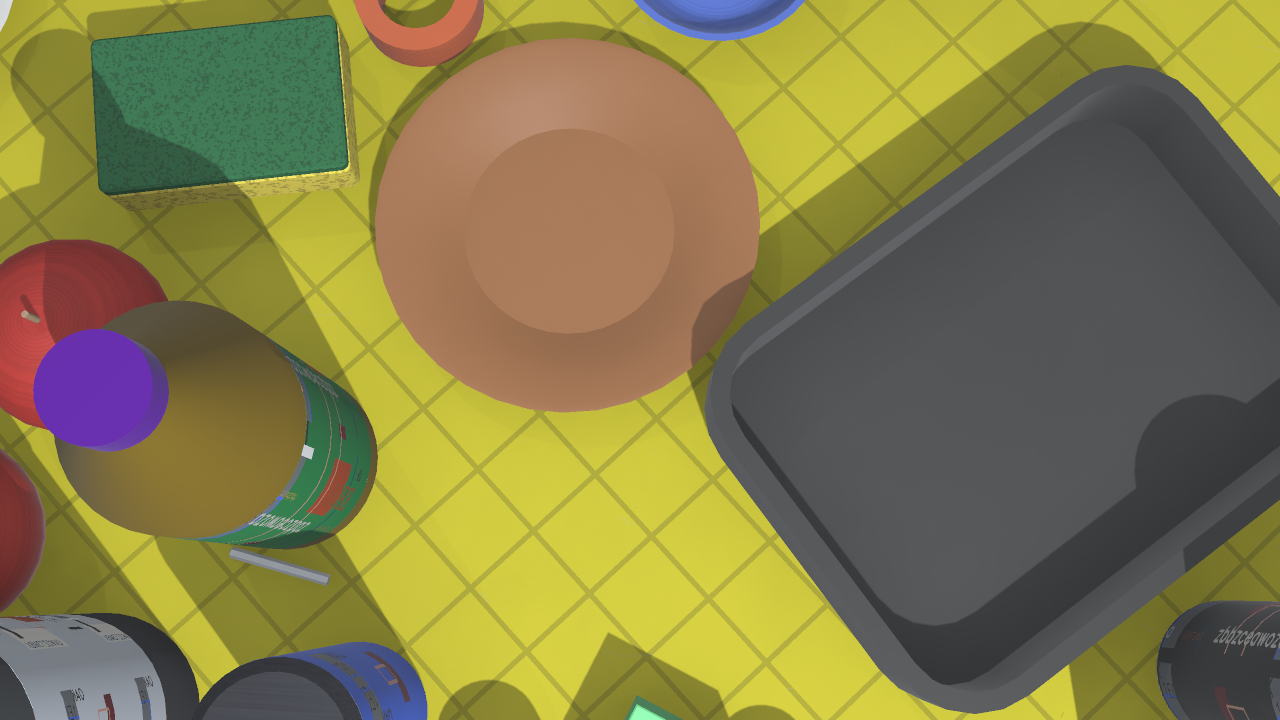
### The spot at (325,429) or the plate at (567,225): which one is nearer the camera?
The spot at (325,429) sits closer.

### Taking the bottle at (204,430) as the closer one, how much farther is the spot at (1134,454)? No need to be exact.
The spot at (1134,454) sits 169 millimetres further back.

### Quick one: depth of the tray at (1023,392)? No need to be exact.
Close to 568 millimetres.

